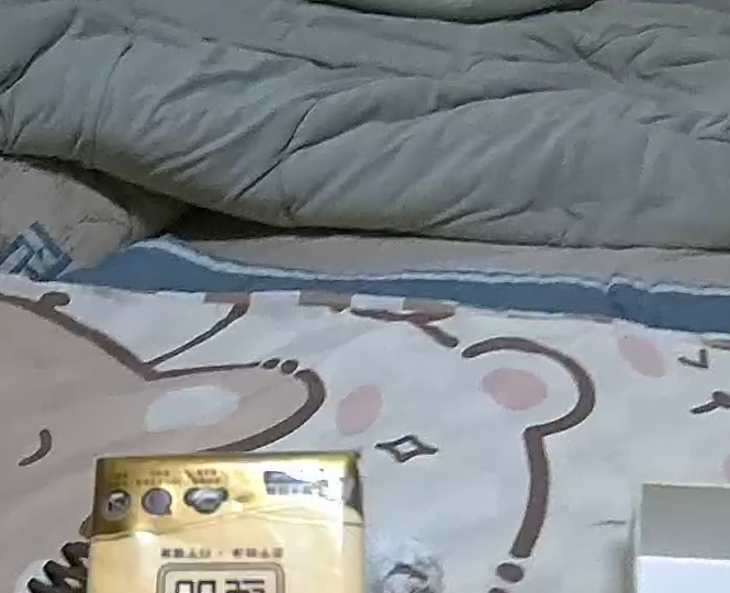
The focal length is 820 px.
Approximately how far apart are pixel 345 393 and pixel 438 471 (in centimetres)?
9.6

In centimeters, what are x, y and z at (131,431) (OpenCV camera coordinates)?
(-15.8, 8.9, 53.1)

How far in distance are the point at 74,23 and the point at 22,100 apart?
107mm

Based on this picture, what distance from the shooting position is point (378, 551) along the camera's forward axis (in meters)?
0.374

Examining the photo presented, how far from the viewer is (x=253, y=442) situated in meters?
0.508

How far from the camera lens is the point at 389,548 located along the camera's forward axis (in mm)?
376

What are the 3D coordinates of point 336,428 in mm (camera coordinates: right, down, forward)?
(-18, 83, 514)

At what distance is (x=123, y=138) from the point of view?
75.3 centimetres

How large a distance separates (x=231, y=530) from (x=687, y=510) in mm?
333

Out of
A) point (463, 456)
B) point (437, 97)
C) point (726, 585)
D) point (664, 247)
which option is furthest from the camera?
point (437, 97)

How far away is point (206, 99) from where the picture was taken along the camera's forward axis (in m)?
0.776

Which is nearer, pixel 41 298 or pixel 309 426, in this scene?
pixel 309 426

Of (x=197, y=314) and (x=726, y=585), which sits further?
(x=197, y=314)

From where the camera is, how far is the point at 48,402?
22.11 inches

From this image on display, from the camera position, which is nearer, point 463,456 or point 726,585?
point 726,585

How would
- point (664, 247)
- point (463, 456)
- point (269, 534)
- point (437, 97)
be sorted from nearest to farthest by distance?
point (269, 534) → point (463, 456) → point (664, 247) → point (437, 97)

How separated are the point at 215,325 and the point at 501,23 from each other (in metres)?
0.604

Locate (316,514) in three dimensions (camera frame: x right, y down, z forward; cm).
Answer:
(-0.8, 3.5, 13.0)

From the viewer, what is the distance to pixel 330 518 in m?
0.130

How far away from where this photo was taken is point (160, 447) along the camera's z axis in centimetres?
51.2

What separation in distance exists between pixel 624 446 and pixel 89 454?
0.347 m

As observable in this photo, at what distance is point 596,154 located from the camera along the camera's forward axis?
763 mm

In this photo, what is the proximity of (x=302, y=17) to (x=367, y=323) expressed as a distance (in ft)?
1.604
